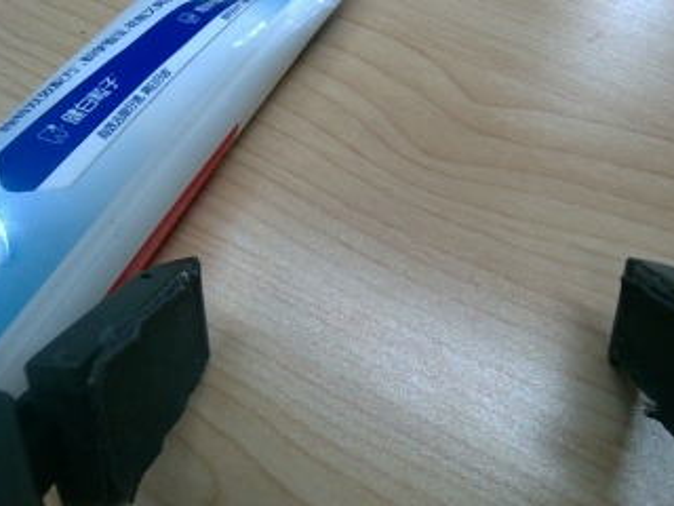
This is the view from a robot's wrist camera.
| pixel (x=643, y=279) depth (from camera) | 75mm |
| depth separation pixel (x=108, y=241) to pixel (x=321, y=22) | 47mm |
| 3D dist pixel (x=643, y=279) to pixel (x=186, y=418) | 92mm |
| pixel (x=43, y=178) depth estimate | 89mm |
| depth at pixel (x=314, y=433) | 94mm |
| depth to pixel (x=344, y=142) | 128mm |
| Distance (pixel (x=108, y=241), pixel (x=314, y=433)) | 57mm |
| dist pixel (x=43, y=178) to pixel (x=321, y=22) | 92mm |
